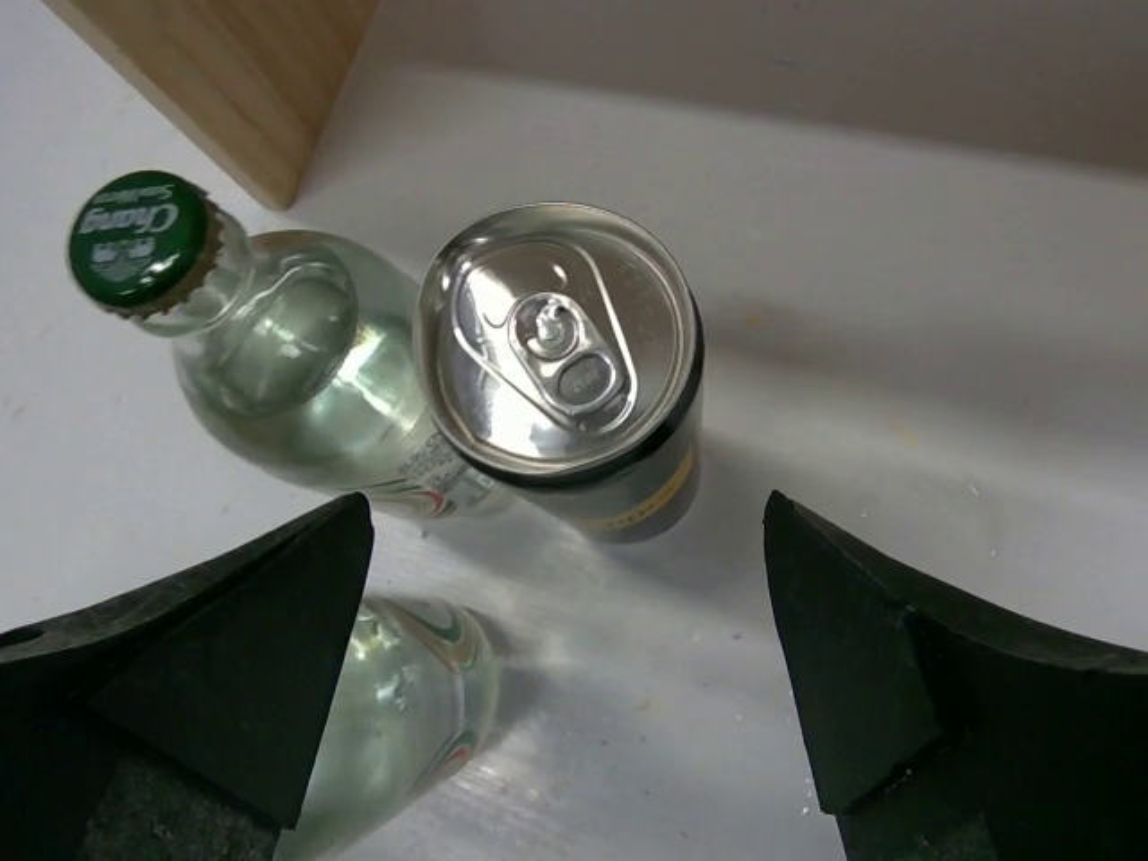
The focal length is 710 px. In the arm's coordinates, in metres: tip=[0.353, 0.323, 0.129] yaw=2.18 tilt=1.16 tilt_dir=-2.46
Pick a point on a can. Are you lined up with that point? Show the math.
Can: pixel (560, 345)
Where the gripper would land if it went straight down: (563, 514)
Offset right in the image ≈ 0.006 m
Offset up in the image ≈ 0.025 m
Image right, in the arm's axes = (cos(yaw), sin(yaw)) = (cos(2.18), sin(2.18)) = (-0.572, 0.820)
Image up, in the arm's axes = (-sin(yaw), cos(yaw)) = (-0.820, -0.572)
Move = offset right × image right + offset up × image up = 0.006 × (-0.572, 0.820) + 0.025 × (-0.820, -0.572) = (-0.024, -0.009) m
Goal = tip + move = (0.353, 0.323) + (-0.024, -0.009) = (0.329, 0.314) m
Length of the move = √((-0.024)² + (-0.009)²) = 0.026 m
Lined up (within 0.02 m)? 0.026 ≥ 0.02, so no
